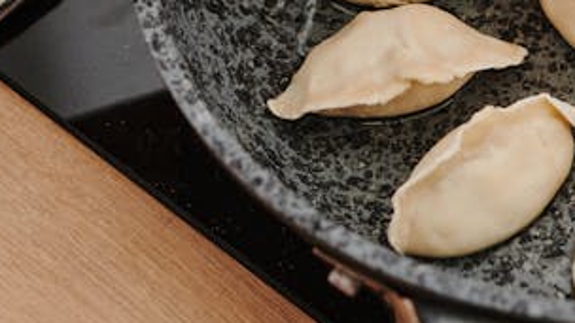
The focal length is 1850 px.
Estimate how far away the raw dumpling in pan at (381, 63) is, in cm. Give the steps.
Opposite edges: (273, 99), (525, 60)
Physical size ~ 9.9 cm
Apparent size = sqrt((525 - 273)**2 + (99 - 60)**2) = 255 px
Depth = focal length * physical size / apparent size = 1850 * 9.9 / 255 = 71.8 cm
